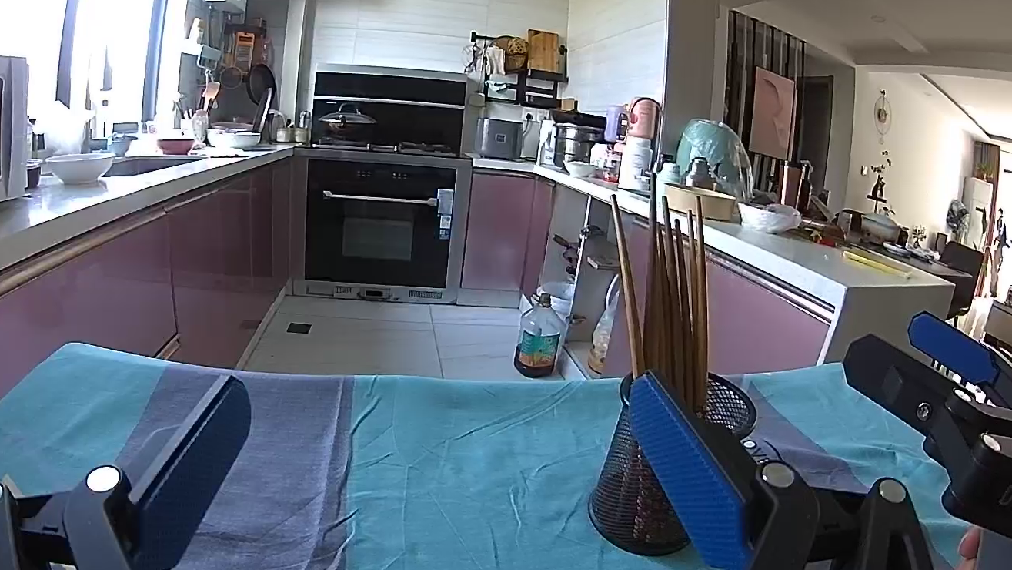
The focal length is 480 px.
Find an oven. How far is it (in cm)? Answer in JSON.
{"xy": [385, 224], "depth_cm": 224.9}
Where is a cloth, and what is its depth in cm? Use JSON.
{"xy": [473, 517], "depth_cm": 24.5}
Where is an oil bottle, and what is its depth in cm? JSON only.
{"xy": [539, 340], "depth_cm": 172.6}
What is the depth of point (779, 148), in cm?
260.3
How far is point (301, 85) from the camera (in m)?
2.457
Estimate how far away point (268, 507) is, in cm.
23.0
